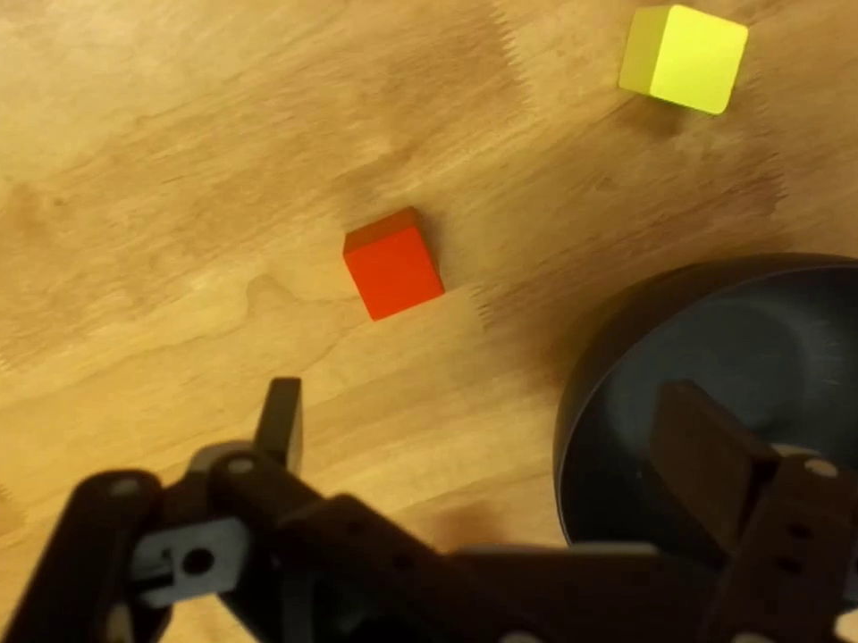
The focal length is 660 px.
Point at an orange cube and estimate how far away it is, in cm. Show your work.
Pixel: (393, 272)
Endpoints: (375, 221), (410, 307)
Apparent size = √((410 − 375)² + (307 − 221)²) = 93 px
Real size ≈ 3.9 cm
Distance = focal length × real size / apparent size = 660 × 3.9 / 93 = 27.7 cm
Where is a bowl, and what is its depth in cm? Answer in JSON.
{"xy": [744, 338], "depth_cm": 29.8}
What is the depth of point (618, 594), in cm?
8.7
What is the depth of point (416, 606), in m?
0.07
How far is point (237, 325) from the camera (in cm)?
30.8
